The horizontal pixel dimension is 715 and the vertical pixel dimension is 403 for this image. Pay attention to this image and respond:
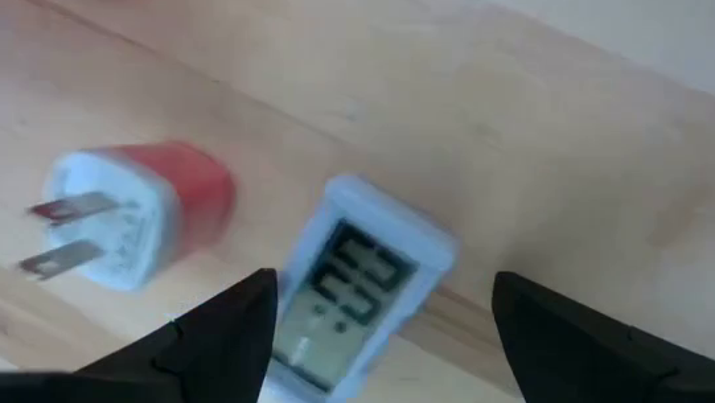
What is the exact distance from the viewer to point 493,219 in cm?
11.0

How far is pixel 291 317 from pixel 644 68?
0.10m

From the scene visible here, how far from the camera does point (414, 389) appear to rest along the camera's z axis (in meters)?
0.12

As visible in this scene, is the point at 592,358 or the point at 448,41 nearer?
the point at 592,358

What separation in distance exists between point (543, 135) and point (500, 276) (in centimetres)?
3.5

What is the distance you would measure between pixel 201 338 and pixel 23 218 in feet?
0.39

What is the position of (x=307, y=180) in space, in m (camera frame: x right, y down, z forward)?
(-0.014, -0.006, 0.119)

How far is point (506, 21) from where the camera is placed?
10.1cm

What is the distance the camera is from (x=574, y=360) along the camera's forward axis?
0.246 ft

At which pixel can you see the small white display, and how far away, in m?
[353,299], 0.108 m

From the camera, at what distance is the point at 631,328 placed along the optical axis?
7.5 centimetres

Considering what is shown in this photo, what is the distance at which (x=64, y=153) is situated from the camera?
13.5 centimetres

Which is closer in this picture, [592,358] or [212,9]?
[592,358]

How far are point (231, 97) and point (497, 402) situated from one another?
0.371ft

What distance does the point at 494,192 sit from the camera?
0.11 m

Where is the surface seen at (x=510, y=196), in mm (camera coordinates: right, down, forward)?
(38, -1, 108)

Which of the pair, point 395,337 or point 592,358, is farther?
point 395,337

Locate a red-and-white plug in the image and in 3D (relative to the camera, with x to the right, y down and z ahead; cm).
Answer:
[135, 229], at (-4.9, 0.6, 9.4)

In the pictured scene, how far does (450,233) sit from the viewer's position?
112mm
